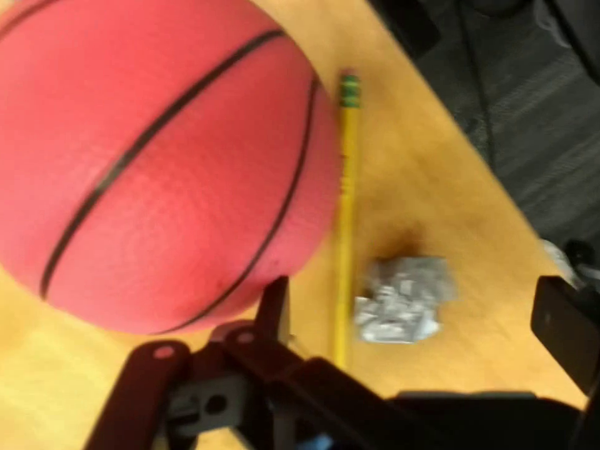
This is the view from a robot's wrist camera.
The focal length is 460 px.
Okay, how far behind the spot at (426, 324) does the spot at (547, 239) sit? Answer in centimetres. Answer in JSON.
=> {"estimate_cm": 96.4}
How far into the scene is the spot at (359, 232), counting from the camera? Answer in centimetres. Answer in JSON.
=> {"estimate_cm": 24.3}
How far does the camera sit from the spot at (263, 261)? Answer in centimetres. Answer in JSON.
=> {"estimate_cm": 13.7}
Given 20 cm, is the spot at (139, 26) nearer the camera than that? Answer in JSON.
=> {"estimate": true}
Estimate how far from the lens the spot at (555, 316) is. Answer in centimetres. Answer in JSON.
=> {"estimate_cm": 14.1}
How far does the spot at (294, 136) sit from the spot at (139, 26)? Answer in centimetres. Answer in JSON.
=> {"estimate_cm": 4.7}
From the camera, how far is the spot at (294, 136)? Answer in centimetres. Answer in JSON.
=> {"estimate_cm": 13.1}
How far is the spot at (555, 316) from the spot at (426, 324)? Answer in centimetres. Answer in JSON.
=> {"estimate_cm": 9.8}
